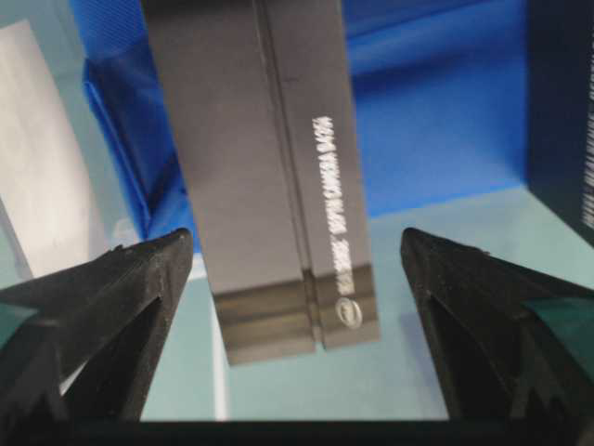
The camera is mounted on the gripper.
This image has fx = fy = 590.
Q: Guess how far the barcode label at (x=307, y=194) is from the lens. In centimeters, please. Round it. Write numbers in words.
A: Not in this picture.
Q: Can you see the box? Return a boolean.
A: True
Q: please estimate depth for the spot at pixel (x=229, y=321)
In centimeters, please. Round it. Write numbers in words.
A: Twenty centimetres.
